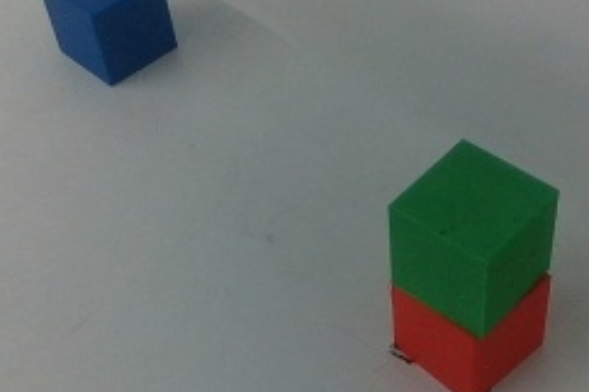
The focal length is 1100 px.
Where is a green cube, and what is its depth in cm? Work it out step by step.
Pixel: (470, 220)
Edge pixels: (428, 303), (513, 167)
Apparent size = √((513 - 428)² + (303 - 167)²) = 160 px
Actual size ≈ 6.6 cm
Depth = focal length · actual size / apparent size = 1100 · 6.6 / 160 = 45.4 cm
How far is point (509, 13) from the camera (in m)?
0.661
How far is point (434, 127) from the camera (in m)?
0.603
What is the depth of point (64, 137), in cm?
60.9
